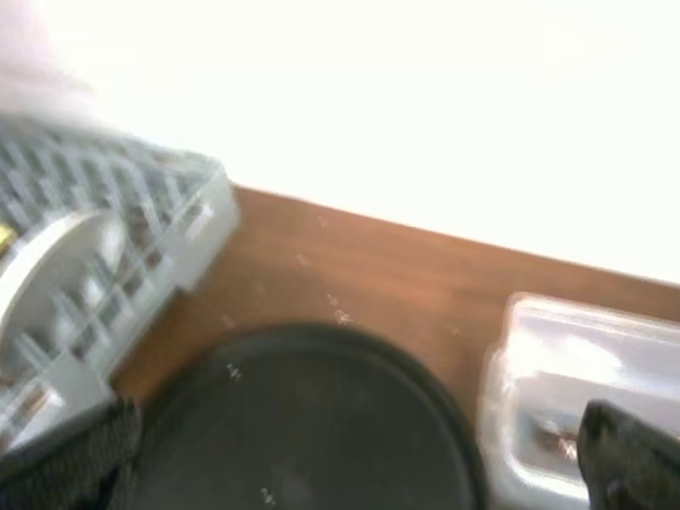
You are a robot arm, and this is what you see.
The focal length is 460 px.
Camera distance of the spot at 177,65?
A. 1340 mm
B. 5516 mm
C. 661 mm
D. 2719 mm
C.
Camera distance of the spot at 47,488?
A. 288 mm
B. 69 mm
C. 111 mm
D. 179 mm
B.
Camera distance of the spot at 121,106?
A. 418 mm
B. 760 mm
B.
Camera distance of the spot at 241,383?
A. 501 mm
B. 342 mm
A.
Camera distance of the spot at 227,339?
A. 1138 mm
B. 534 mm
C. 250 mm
B.
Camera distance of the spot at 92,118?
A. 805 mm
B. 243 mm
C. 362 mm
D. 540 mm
A.
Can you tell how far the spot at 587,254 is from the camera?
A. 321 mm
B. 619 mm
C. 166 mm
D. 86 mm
B.
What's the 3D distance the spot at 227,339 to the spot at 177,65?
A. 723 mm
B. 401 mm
B.
